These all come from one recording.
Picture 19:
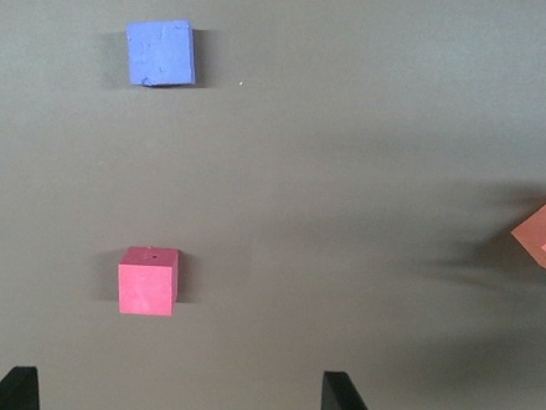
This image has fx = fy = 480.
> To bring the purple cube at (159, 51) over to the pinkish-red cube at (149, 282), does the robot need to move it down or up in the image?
down
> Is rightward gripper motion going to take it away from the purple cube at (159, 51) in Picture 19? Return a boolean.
true
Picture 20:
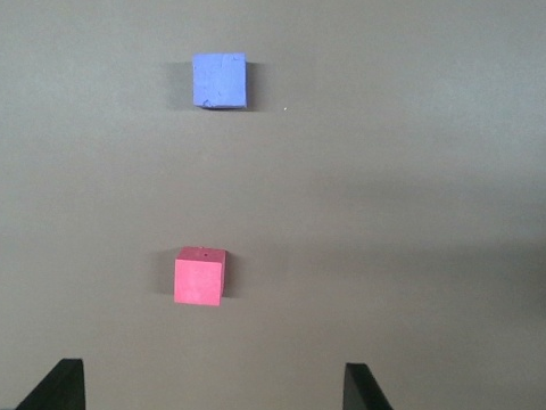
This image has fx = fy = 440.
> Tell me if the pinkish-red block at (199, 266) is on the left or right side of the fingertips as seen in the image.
left
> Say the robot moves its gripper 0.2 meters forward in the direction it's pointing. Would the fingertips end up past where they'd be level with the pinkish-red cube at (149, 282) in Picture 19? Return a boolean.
false
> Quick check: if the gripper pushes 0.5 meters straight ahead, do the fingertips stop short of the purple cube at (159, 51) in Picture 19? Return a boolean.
false
